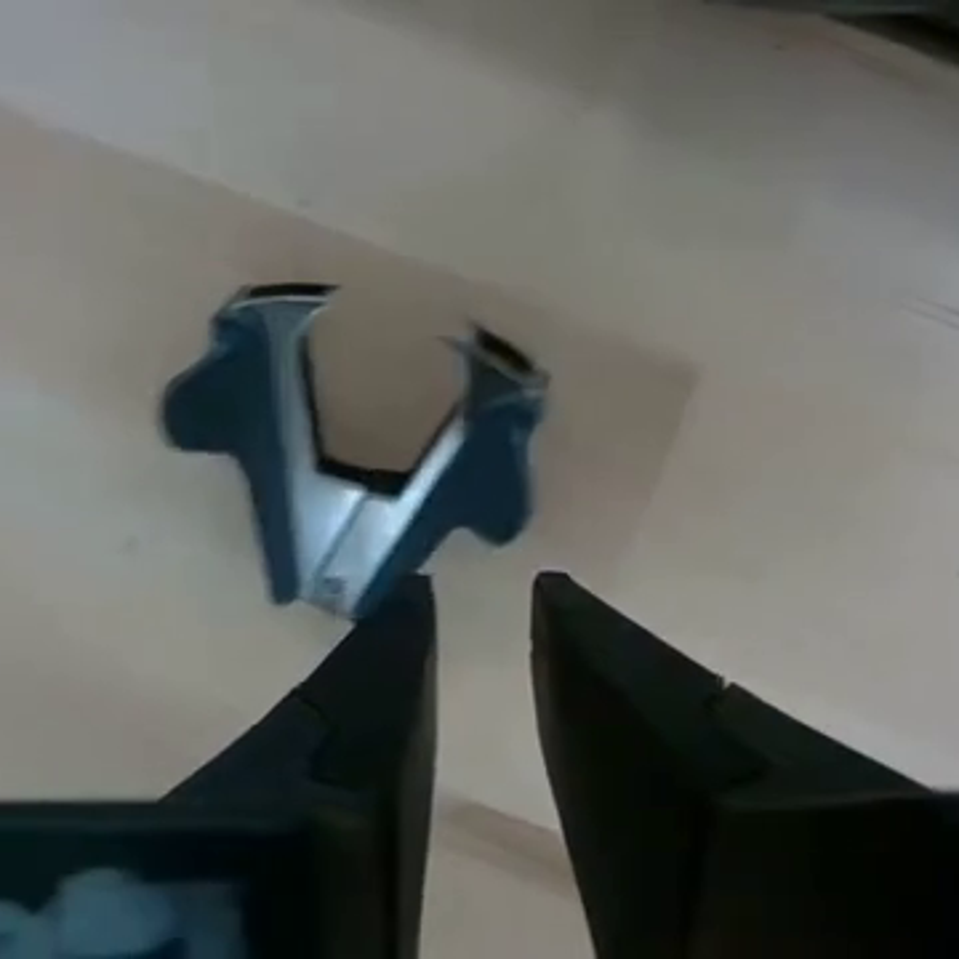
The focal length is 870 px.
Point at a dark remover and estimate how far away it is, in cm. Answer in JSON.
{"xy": [355, 480], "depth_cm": 13.6}
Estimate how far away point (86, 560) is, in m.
0.159
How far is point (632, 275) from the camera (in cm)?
13.5
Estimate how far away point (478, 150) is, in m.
0.133
